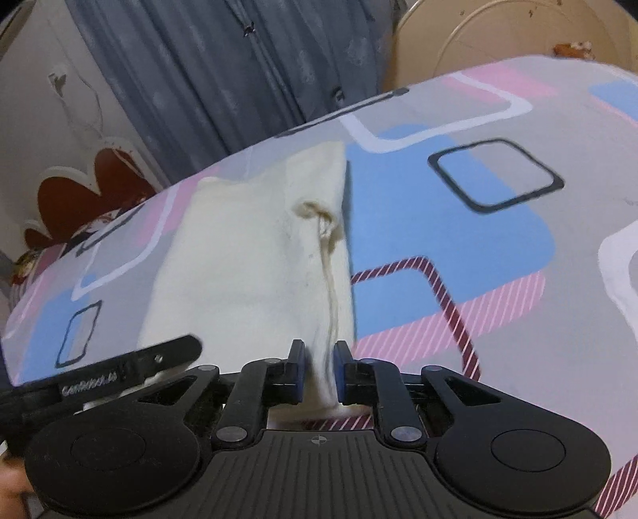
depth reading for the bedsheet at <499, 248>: 7.1 in
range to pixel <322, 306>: 6.2 in
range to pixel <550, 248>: 6.4 in
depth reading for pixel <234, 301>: 7.3 in
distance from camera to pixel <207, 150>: 48.3 in
